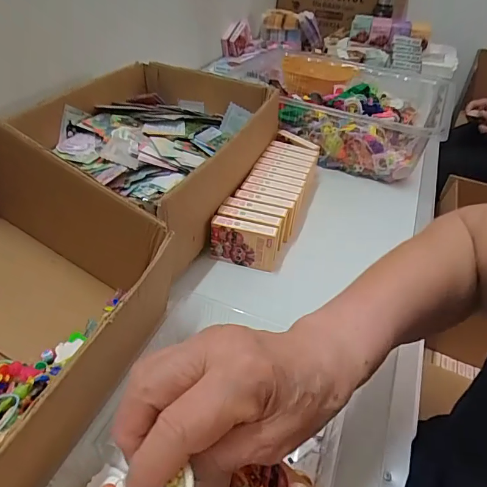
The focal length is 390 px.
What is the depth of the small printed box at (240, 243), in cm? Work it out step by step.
Edges: (210, 236), (278, 251)
Actual size: about 9.8 cm
Size in the image = sqrt((278 - 210)^2 + (251 - 236)^2) = 70 px
Distance = focal length * actual size / size in the image = 390 * 9.8 / 70 = 54.6 cm
